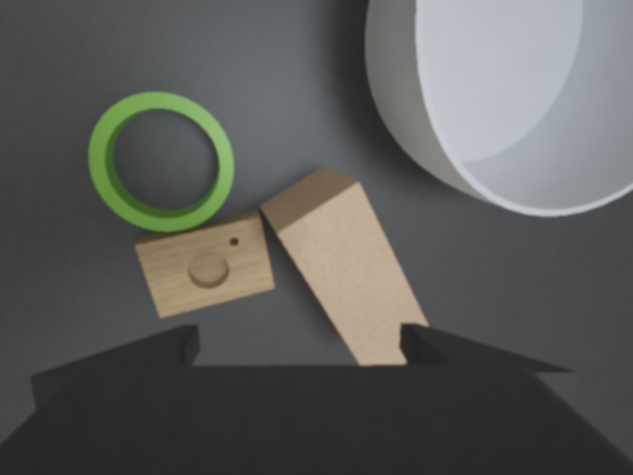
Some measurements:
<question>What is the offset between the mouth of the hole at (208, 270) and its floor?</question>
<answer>roughly 13 mm</answer>
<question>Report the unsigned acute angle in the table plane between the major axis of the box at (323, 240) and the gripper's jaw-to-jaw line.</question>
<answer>roughly 62°</answer>
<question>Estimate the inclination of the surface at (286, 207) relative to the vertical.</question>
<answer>roughly 0°</answer>
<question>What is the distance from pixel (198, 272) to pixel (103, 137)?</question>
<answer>roughly 122 mm</answer>
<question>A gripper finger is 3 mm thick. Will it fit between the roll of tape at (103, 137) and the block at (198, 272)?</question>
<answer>yes</answer>
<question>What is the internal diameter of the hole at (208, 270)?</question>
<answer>roughly 32 mm</answer>
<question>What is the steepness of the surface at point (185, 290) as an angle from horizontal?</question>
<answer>roughly 0°</answer>
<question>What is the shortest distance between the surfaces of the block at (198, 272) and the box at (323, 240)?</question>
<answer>roughly 4 mm</answer>
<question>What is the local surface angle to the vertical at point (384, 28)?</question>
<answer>roughly 6°</answer>
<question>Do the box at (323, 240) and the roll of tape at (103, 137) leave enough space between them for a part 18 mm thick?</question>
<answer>yes</answer>
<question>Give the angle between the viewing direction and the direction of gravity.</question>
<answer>roughly 26°</answer>
